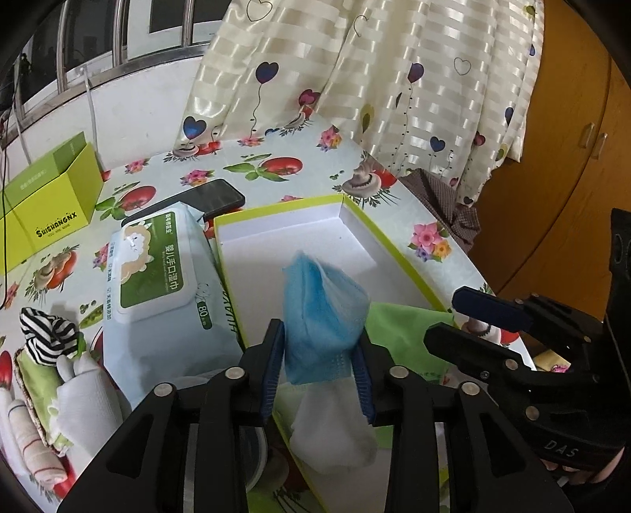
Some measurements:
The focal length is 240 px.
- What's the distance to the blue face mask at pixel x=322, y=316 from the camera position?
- 10.2 cm
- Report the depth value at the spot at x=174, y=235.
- 15.7 cm
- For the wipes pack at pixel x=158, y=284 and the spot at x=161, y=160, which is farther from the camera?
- the spot at x=161, y=160
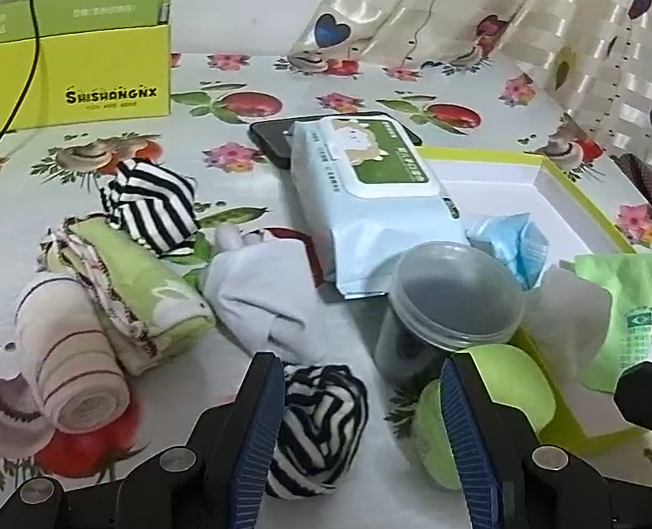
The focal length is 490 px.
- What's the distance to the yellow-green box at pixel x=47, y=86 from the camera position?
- 39.4 cm
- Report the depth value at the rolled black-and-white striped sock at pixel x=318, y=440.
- 20.5 cm
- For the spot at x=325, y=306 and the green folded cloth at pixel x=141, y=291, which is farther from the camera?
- the spot at x=325, y=306
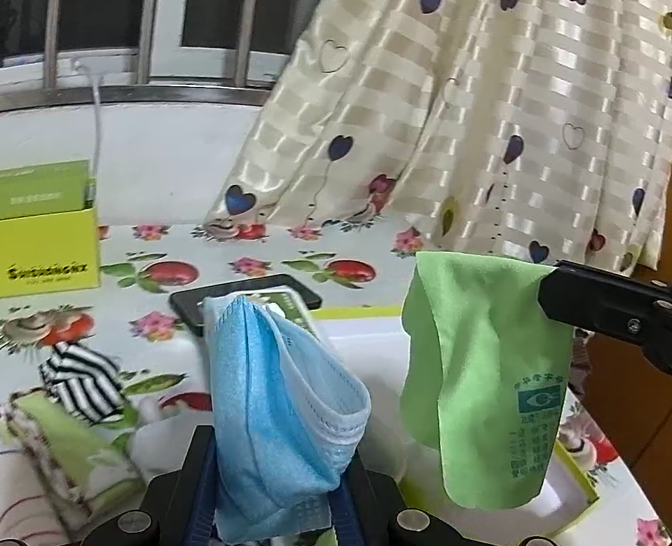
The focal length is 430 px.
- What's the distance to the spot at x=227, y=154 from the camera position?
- 61.9 cm
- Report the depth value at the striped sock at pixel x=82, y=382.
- 24.5 cm
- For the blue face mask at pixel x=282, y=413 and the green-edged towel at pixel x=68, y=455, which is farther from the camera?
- the green-edged towel
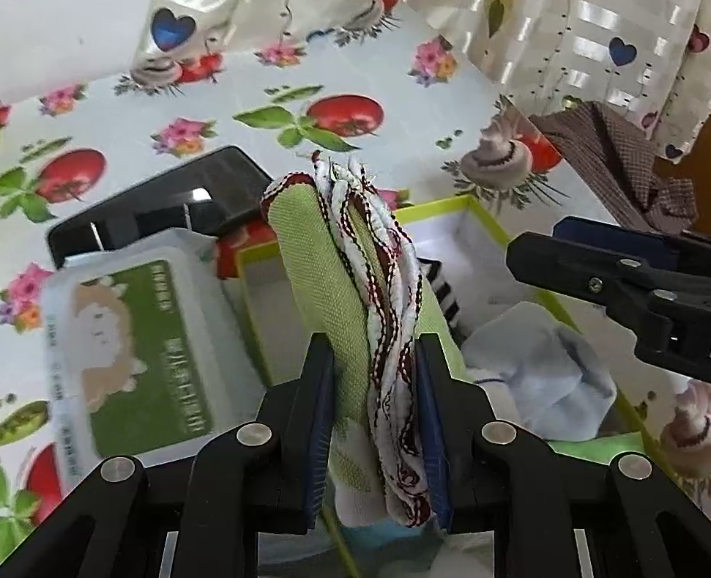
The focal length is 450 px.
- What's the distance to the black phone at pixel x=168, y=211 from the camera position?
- 28.3 cm
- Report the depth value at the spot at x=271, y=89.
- 39.9 cm
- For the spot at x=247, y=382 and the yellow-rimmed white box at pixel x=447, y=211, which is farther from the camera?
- the yellow-rimmed white box at pixel x=447, y=211
